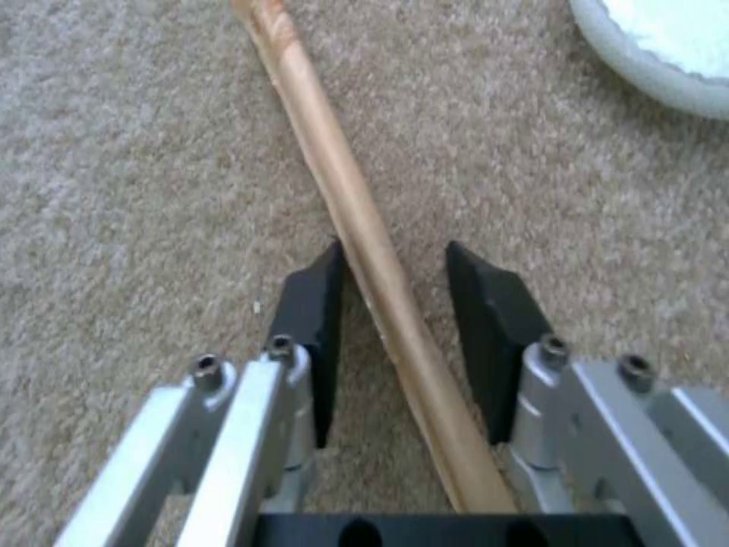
From the viewpoint of this photo, point 48,169 is 15.4 centimetres away.
Of the wooden stick @ 357,229 and point 173,73, the one nearer the lens is the wooden stick @ 357,229.
From the lens, point 182,326 is about 13.0 centimetres away.
Relative to the camera, point 588,449 sits at a depth of 6.4 centimetres.
Between point 437,161 and point 543,494, the nearer to the camera turns out to be point 543,494.
The camera is separated from point 413,302 by 11.3 centimetres.
The segment joining the wooden stick @ 357,229 and point 48,169 has a length of 13.9 centimetres.
